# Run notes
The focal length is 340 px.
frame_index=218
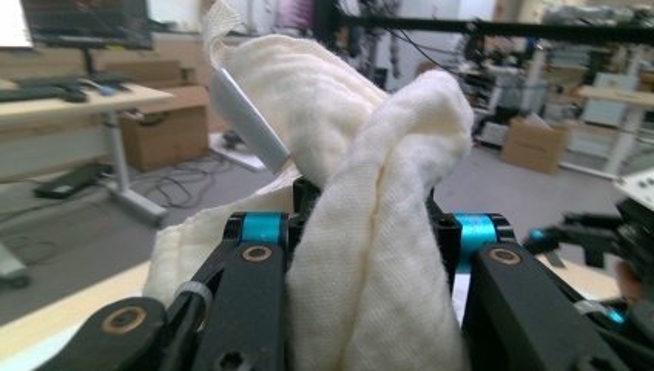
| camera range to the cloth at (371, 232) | 0.07 metres. |
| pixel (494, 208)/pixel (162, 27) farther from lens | Pixel (162, 27). |
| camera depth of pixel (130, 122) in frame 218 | 2.07 metres. |
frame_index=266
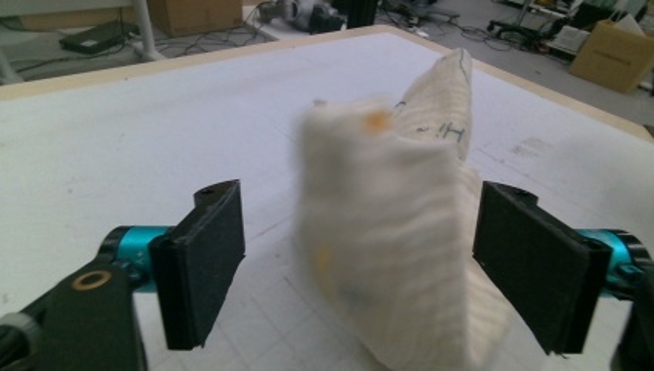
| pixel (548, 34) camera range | 2.95 metres. |
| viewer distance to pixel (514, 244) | 0.08 metres. |
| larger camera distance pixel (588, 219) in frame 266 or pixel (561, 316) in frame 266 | Pixel (588, 219) in frame 266. |
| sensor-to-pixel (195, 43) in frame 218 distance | 2.54 metres. |
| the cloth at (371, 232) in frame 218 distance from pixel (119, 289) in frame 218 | 0.44 metres. |
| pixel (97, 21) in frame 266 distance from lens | 1.97 metres. |
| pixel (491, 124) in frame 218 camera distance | 3.33 metres. |
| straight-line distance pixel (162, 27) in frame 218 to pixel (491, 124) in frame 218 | 3.06 metres. |
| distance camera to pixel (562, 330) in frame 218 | 0.05 metres. |
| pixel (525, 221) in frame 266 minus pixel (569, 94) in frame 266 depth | -2.16 metres. |
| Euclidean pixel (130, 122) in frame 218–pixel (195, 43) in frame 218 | 0.86 metres. |
